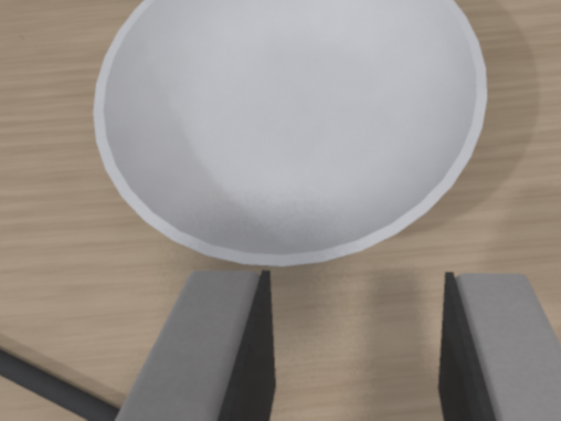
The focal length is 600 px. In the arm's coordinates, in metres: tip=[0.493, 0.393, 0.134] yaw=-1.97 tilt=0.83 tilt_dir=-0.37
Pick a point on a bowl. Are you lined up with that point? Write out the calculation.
Bowl: pixel (289, 101)
Spot straight below the gripper: (363, 386)
Error right in the image ≈ -0.025 m
Error up in the image ≈ 0.089 m
Image right, in the arm's axes = (cos(yaw), sin(yaw)) = (cos(-1.97), sin(-1.97)) = (-0.389, -0.921)
Image up, in the arm's axes = (-sin(yaw), cos(yaw)) = (0.921, -0.389)
Move = error right * image right + error up * image up = -0.025 * (-0.389, -0.921) + 0.089 * (0.921, -0.389) = (0.092, -0.012) m
New position = tip + move = (0.493, 0.393) + (0.092, -0.012) = (0.585, 0.381) m
Length of the move = sqrt(0.092^2 + (-0.012)^2) = 0.093 m
Lined up (within 0.02 m)? 0.093 >= 0.02, so no
